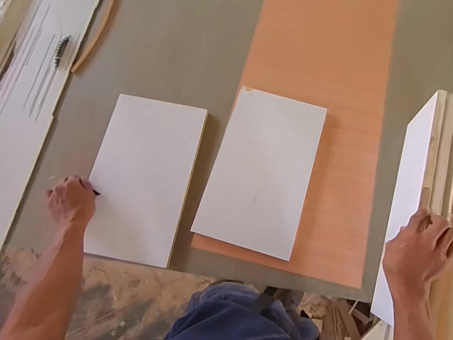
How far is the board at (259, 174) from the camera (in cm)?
68.4
